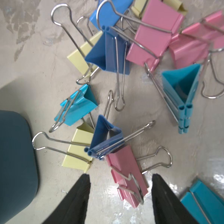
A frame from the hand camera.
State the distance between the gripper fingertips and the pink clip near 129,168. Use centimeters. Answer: About 3.7 centimeters.
